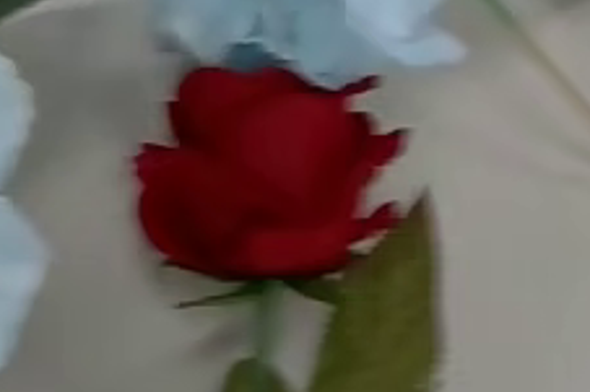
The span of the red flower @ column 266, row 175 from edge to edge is 7.0 centimetres.
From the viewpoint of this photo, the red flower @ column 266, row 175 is 28.3 centimetres away.
